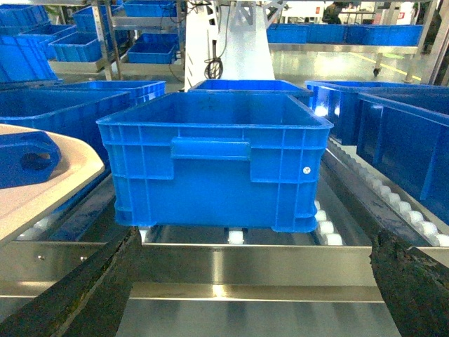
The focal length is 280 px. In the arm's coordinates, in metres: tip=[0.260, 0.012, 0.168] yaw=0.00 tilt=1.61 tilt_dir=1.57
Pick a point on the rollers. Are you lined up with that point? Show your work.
Rollers: pixel (327, 228)
Where the gripper would land if lowered straight down: (246, 335)
Error right in the picture: about 0.138 m
Error up in the picture: about 0.259 m
Picture right, in the arm's axes = (cos(yaw), sin(yaw)) = (cos(0.00), sin(0.00)) = (1.000, 0.000)
Picture up, in the arm's axes = (-sin(yaw), cos(yaw)) = (0.000, 1.000)
Move = error right * picture right + error up * picture up = 0.138 * (1.000, 0.000) + 0.259 * (0.000, 1.000) = (0.138, 0.259) m
New position = tip + move = (0.260, 0.012) + (0.138, 0.259) = (0.398, 0.271) m
Length of the move = sqrt(0.138^2 + 0.259^2) = 0.293 m
Lined up (within 0.02 m)? 0.293 >= 0.02, so no
